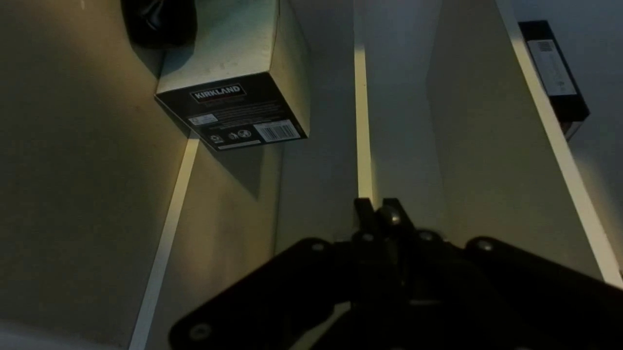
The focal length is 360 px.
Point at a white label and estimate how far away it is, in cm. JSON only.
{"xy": [278, 130], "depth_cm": 37.2}
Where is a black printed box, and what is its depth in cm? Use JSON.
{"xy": [234, 84], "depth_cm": 30.6}
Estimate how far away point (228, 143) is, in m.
0.395
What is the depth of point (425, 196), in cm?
74.5
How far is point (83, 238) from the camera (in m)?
0.236
